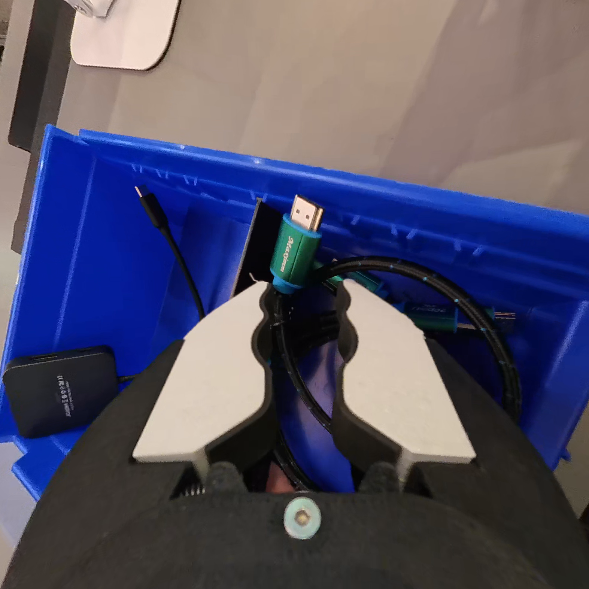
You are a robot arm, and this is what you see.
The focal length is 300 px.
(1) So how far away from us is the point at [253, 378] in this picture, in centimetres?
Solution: 7.9 centimetres.
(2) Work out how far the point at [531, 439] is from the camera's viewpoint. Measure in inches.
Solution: 4.4 inches.
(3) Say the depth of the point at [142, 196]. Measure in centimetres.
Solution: 20.6 centimetres.
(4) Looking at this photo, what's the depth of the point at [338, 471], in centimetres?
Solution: 19.4 centimetres.
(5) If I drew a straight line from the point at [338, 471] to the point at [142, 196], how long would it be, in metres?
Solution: 0.224 metres.
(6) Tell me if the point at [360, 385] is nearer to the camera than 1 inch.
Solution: No.
